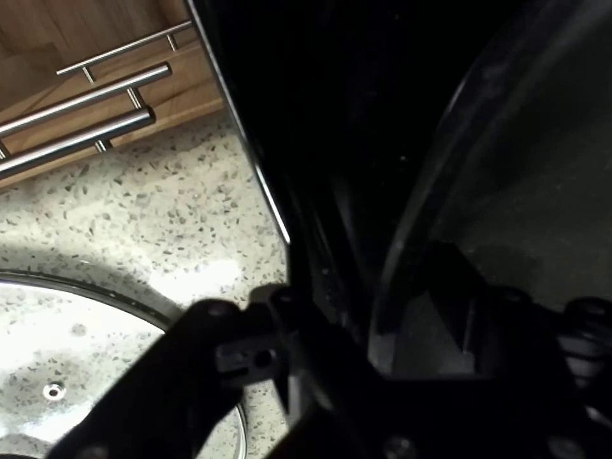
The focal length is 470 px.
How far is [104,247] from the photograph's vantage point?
0.734ft

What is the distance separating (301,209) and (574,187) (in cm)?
9.5

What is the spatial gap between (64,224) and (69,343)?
75mm

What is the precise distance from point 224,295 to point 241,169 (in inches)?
2.87

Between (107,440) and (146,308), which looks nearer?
(107,440)

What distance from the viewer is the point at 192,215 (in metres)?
0.221

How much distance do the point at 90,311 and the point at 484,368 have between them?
7.84 inches

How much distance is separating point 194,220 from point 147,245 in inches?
1.07

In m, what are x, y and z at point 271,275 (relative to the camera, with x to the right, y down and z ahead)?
(-0.018, 0.024, 0.245)

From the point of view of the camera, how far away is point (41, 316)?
9.39 inches

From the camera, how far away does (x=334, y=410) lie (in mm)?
80

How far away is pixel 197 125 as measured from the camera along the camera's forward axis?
20.8cm

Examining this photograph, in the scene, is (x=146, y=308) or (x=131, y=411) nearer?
(x=131, y=411)

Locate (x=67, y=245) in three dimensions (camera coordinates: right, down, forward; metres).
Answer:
(-0.115, 0.008, 0.221)

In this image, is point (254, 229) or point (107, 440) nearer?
point (107, 440)

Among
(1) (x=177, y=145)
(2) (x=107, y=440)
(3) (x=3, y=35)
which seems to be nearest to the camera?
(2) (x=107, y=440)

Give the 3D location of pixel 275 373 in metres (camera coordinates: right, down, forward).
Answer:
(-0.008, 0.037, 0.121)

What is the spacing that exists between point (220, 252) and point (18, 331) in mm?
117

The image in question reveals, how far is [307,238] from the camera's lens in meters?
0.169

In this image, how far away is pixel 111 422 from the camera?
8.1 centimetres

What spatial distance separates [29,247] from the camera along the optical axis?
0.716 ft

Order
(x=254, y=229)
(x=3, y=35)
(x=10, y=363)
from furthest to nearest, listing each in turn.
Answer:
1. (x=3, y=35)
2. (x=10, y=363)
3. (x=254, y=229)

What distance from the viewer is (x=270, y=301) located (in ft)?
0.409
